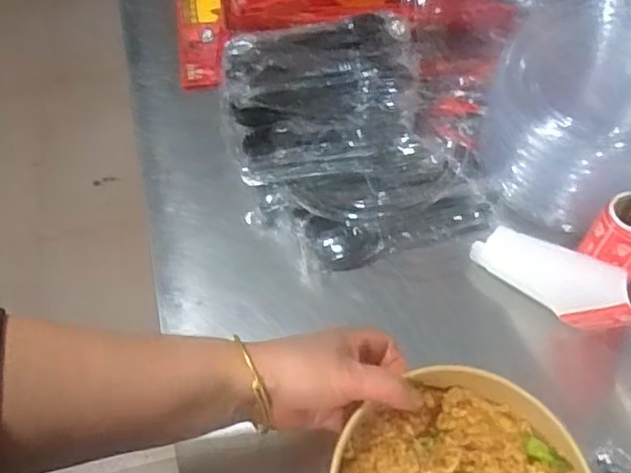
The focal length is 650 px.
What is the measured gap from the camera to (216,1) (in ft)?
2.473

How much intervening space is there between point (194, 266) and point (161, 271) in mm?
31

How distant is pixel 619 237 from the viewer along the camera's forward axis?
489 mm

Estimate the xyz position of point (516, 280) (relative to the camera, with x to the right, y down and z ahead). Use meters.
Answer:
(0.164, 0.034, 0.552)

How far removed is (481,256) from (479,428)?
0.168 m

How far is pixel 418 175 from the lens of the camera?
585mm

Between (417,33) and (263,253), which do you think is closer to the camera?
(263,253)

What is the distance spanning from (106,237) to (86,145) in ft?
1.884

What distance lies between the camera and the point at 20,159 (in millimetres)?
2004

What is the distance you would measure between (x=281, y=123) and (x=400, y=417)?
0.301 m

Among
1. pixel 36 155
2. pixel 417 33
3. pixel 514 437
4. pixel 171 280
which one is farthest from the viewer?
pixel 36 155

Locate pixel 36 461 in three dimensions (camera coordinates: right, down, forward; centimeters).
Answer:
(-15.7, 12.5, 36.7)

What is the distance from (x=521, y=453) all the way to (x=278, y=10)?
1.606 feet

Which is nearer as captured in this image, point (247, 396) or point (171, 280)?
point (247, 396)

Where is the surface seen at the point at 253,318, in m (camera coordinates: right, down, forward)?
(-0.054, 0.069, 0.563)

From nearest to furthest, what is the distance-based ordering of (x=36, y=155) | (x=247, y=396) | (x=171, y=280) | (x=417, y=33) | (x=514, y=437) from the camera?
(x=247, y=396), (x=514, y=437), (x=171, y=280), (x=417, y=33), (x=36, y=155)

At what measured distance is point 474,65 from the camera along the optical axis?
714mm

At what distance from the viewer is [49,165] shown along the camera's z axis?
2.006 meters

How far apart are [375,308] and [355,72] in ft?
0.735

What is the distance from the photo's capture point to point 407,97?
0.621 m

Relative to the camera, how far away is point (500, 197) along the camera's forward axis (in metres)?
0.597

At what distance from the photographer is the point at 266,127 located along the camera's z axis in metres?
0.613

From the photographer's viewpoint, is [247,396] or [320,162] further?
[320,162]
